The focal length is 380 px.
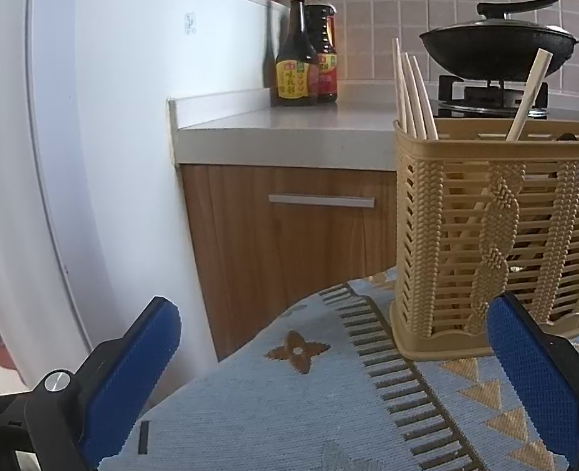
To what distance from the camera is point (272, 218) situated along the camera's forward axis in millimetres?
535

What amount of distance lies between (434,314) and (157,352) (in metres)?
0.17

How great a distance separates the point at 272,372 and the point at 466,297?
13.2 cm

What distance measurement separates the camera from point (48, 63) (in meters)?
0.30

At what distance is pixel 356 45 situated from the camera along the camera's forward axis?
92.4 centimetres

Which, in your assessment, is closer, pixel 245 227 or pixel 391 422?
pixel 391 422

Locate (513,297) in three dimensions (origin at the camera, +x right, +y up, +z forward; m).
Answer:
(0.064, -0.020, 0.097)

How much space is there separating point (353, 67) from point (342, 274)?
0.66 metres

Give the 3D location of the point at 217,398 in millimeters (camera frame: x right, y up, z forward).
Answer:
(-47, -103, 223)

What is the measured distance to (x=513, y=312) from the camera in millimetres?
91

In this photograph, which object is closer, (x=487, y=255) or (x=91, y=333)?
(x=487, y=255)

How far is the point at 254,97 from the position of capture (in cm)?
74.3

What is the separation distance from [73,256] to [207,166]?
0.784ft

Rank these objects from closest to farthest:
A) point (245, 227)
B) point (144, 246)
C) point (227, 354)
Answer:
point (144, 246), point (245, 227), point (227, 354)

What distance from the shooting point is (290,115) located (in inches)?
24.49

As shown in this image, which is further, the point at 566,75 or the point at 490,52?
the point at 566,75

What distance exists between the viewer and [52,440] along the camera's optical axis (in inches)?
2.16

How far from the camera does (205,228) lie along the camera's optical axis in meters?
0.59

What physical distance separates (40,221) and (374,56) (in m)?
0.89

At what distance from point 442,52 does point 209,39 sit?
1.357 ft

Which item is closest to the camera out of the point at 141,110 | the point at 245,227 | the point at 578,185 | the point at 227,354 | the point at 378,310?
the point at 578,185

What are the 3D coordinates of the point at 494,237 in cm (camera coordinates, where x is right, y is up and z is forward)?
(11.3, -0.3, 19.0)

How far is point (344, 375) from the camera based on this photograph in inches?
9.16
